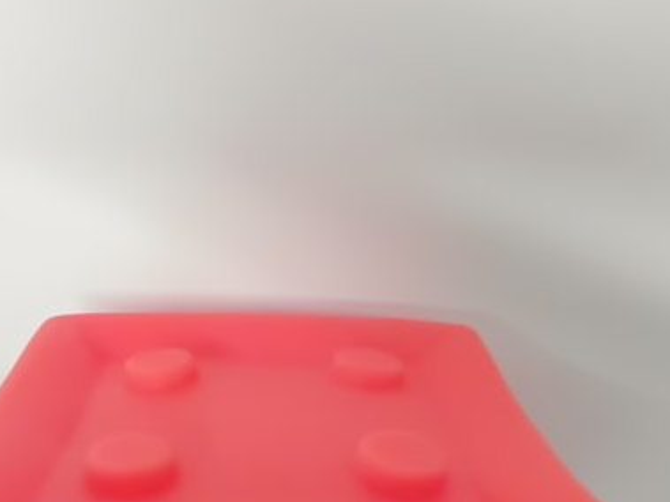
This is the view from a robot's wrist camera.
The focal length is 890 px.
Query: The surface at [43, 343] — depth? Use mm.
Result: roughly 97 millimeters
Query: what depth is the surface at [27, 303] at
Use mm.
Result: roughly 120 millimeters
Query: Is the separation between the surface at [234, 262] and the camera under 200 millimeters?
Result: yes
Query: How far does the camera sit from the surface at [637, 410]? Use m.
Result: roughly 0.130 meters
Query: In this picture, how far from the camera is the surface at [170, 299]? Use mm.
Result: roughly 121 millimeters
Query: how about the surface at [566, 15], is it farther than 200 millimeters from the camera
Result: no
